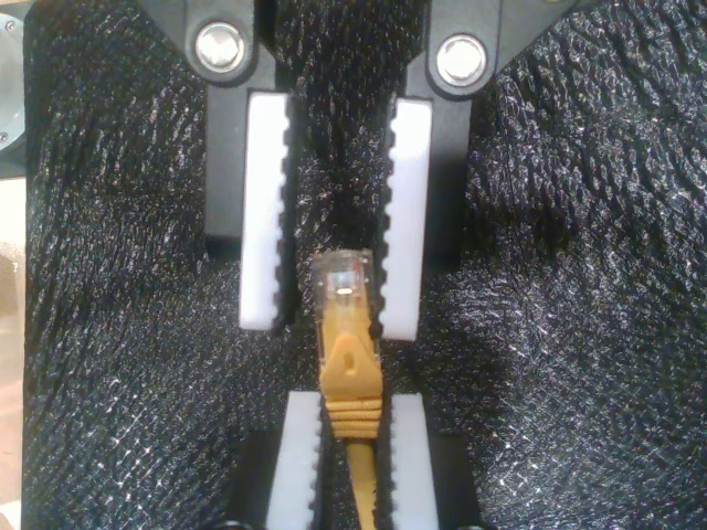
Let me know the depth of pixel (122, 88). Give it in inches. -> 17.1in
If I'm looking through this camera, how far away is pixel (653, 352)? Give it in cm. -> 37.7cm
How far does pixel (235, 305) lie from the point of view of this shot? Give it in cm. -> 40.8cm
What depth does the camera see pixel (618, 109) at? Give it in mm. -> 392mm
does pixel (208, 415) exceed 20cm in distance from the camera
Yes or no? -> yes
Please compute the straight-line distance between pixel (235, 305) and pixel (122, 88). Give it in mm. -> 159mm
